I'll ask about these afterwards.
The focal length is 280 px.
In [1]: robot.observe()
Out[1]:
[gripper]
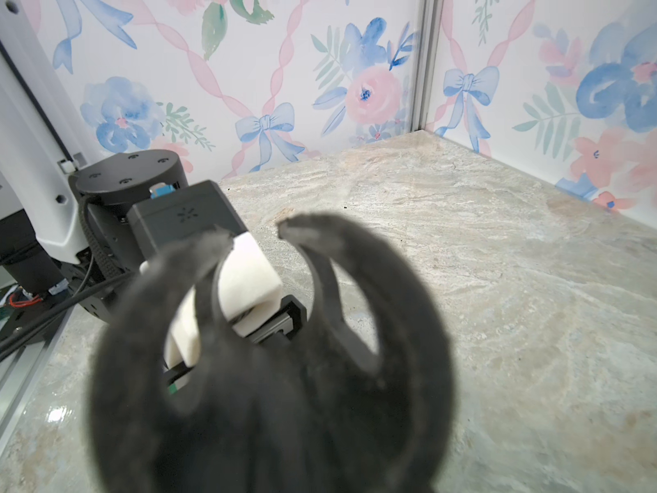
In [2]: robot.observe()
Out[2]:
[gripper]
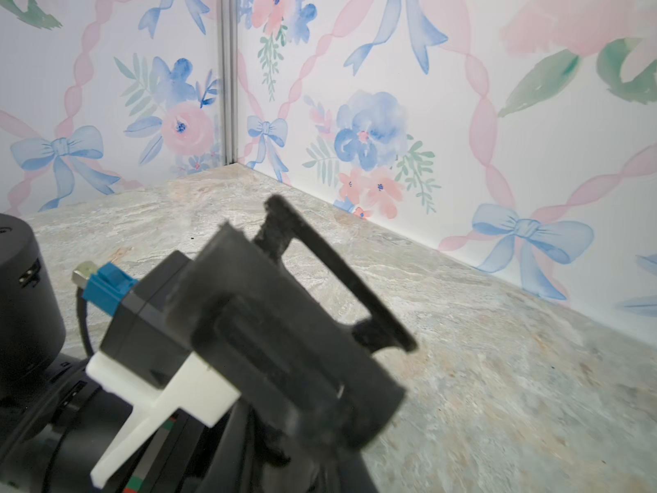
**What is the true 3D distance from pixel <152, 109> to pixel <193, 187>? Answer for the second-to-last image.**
22.8 inches

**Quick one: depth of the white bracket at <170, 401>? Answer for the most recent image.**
3.3 inches

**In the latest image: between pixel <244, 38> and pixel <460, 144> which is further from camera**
pixel <244, 38>

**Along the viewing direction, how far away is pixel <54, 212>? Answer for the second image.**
16.2 inches

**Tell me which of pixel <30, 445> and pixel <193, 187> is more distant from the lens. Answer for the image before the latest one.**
pixel <30, 445>

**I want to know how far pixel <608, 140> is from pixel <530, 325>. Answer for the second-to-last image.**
12.1 inches

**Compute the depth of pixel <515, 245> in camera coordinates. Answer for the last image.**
19.7 inches

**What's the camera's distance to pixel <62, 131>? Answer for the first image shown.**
6.2 inches

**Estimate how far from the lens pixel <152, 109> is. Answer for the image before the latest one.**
20.3 inches

